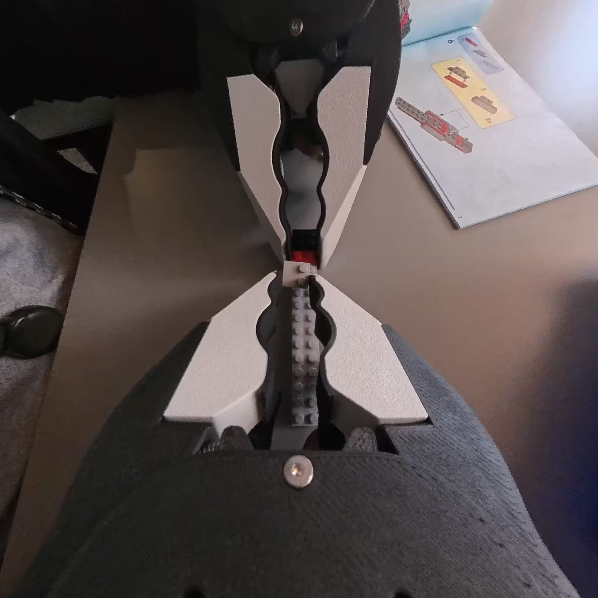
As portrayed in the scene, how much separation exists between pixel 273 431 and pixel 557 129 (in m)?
0.315

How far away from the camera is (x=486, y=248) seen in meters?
0.174

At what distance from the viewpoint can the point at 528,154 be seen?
19.6 cm

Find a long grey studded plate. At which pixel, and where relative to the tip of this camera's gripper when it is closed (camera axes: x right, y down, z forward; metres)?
(304, 362), offset (0.005, 0.053, -0.003)

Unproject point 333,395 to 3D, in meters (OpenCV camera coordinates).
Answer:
(0.010, 0.027, 0.071)

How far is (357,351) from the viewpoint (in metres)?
0.084

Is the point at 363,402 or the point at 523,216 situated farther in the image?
the point at 523,216

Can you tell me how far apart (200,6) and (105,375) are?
0.200 meters

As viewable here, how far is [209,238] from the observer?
0.611 ft

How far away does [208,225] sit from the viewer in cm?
19.0

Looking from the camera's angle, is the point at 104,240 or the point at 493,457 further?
the point at 104,240

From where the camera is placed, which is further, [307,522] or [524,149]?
[524,149]

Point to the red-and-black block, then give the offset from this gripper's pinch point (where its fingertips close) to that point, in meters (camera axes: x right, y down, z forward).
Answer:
(303,247), offset (0.005, -0.019, 0.012)

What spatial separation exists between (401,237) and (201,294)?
14.6 cm

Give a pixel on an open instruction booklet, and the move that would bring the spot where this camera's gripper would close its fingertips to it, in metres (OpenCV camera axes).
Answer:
(505, 129), offset (0.170, -0.123, 0.052)

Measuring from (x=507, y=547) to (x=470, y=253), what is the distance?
0.171 m

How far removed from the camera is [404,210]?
7.33 inches

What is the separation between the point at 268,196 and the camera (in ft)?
0.462

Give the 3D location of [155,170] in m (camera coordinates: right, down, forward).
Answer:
(-0.120, -0.107, 0.209)

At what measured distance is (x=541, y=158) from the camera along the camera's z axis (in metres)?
0.194
